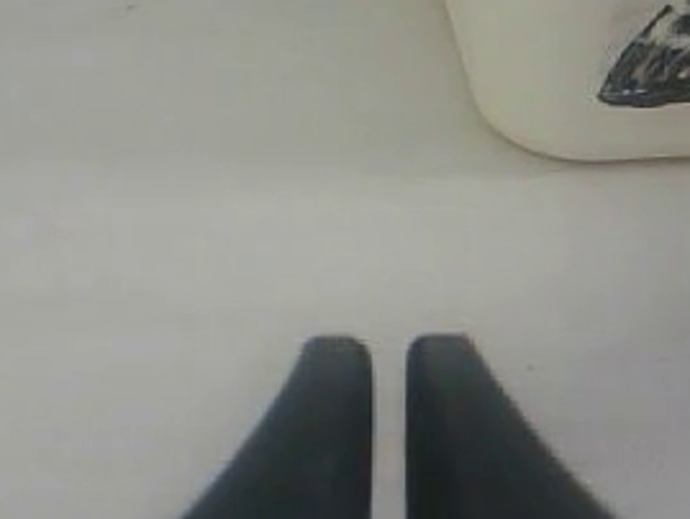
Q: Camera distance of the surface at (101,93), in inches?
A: 22.0 inches
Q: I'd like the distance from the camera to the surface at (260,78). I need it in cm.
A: 56.4 centimeters
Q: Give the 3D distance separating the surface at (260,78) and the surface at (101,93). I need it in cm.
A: 7.0 centimeters
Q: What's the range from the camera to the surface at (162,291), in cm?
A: 44.5 centimeters
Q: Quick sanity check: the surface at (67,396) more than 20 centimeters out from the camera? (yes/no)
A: Yes
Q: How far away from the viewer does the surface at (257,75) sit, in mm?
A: 567 millimeters
